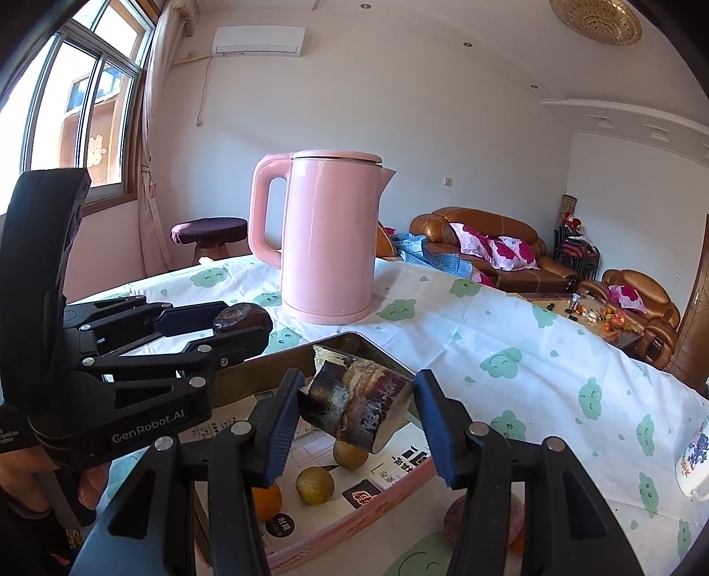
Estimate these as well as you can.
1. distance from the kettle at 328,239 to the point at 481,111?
3282 mm
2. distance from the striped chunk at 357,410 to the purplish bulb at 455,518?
105 mm
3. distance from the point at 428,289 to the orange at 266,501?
363 mm
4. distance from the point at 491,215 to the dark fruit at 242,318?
3166 mm
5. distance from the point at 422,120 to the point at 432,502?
2943 mm
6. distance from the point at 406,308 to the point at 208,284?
320 mm
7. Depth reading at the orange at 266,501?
121 mm
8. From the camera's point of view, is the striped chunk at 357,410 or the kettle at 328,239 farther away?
the kettle
